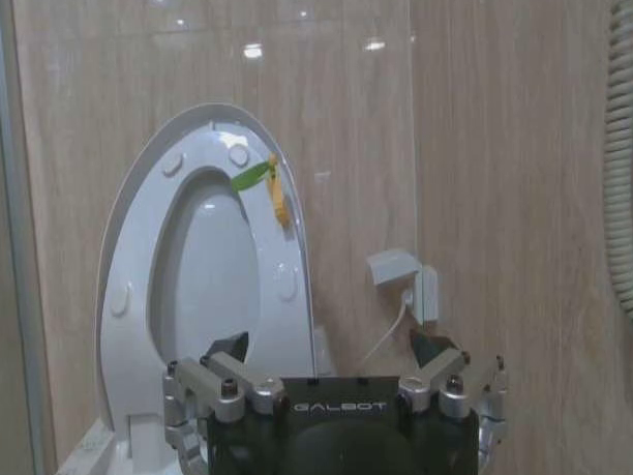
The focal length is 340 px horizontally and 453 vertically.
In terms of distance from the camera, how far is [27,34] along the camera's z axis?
0.90 m

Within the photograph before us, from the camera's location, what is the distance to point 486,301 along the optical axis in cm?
57.9

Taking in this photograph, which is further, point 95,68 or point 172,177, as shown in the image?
point 95,68

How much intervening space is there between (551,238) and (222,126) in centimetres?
56.4

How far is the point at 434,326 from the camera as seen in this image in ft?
2.74

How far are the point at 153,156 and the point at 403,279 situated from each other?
25.60 inches

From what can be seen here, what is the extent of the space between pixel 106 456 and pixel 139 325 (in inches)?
8.75

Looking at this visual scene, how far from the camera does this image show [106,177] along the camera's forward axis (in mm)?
922

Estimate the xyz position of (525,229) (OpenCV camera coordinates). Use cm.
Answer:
(29.2, -0.9, 46.3)

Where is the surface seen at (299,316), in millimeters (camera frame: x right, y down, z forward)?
(-30, 100, 571)

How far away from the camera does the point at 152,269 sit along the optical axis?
1.964 feet

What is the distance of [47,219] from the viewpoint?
0.93 meters

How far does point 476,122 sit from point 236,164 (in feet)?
1.44

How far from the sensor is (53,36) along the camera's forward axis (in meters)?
0.90

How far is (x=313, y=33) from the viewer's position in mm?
908

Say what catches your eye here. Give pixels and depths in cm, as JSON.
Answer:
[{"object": "toilet lid", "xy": [207, 265], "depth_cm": 65.3}]

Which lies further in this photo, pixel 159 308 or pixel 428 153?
pixel 428 153

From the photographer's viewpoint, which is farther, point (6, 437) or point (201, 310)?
point (6, 437)
